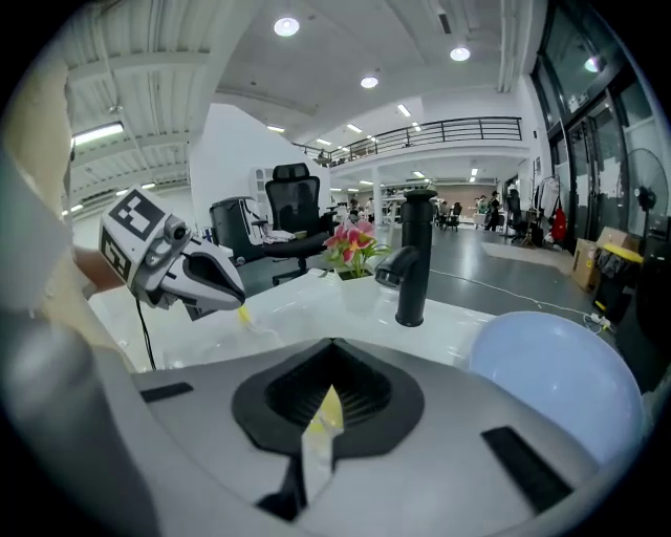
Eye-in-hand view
[request] checking depth order, the spot at (453,179) or the spot at (240,203) nearer the camera?
[reply] spot at (240,203)
[request] How far is the spot at (359,126) from me, looking through this camera? (Unit: m)
[reply] 4.53
[request] Depth estimate for the spot at (399,140), please. (Unit: m)
[reply] 4.37
[request] I'm checking: the spot at (364,121) further than 2 meters from the camera? Reply YES or NO.
[reply] YES
